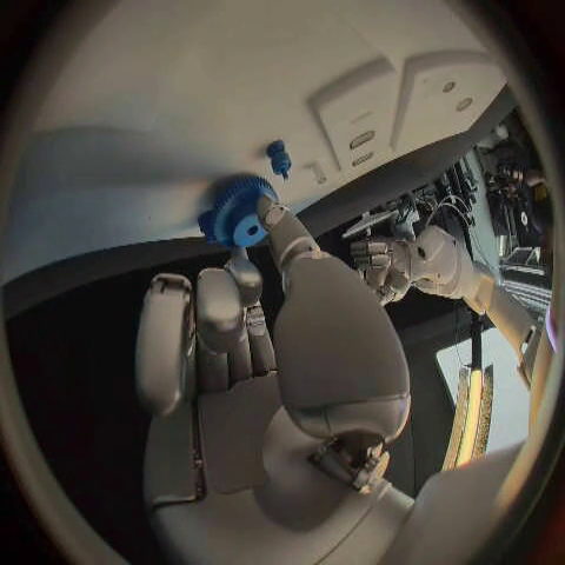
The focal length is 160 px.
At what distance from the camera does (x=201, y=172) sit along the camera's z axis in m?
0.090

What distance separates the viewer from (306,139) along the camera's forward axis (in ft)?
0.328

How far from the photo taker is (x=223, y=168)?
96mm

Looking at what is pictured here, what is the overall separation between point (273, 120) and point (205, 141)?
41mm

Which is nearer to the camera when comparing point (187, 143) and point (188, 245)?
point (187, 143)

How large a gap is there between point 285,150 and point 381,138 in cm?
9.7

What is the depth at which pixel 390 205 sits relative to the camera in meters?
1.212

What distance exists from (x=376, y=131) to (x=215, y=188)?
0.462 feet

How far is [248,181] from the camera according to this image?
0.118m

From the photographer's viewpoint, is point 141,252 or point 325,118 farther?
point 141,252

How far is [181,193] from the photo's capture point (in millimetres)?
97

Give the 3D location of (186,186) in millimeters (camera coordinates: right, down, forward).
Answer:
(-64, -54, 93)

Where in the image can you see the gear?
(240, 212)

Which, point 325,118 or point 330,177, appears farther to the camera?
point 330,177

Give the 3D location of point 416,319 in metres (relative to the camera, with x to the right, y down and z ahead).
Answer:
(2.595, 0.563, 2.259)

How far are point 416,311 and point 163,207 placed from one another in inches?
136.89

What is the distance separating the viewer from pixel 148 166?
61 millimetres

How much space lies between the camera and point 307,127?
0.088m
